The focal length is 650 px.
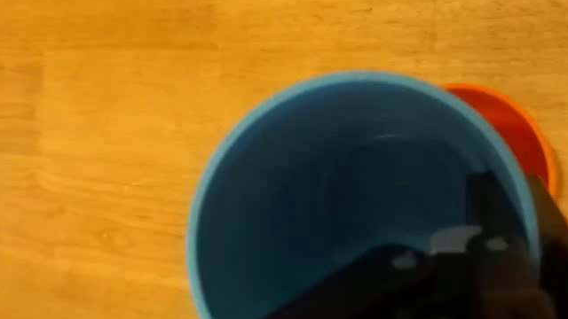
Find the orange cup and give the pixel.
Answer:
[509, 132]

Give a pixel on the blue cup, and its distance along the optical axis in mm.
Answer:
(325,197), 208 mm

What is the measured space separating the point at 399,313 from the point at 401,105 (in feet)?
0.22

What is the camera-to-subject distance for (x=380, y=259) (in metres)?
0.12

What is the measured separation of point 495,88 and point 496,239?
0.701 feet

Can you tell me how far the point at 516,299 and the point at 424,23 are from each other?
10.43 inches

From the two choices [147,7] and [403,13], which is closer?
[403,13]

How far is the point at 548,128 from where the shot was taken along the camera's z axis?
30.6 centimetres

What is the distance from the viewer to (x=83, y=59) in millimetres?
479

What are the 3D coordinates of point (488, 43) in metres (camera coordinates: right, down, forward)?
(0.105, -0.060, 0.322)

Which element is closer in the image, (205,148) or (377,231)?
(377,231)

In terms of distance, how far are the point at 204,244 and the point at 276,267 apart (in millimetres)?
33

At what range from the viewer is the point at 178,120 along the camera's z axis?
0.43 m

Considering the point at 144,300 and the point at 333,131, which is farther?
the point at 144,300

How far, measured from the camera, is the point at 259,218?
0.585ft

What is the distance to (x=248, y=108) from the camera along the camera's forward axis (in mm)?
402

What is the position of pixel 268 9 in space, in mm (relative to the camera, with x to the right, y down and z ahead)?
(-9, -90, 396)

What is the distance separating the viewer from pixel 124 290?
451mm

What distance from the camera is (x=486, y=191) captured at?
15.0 cm
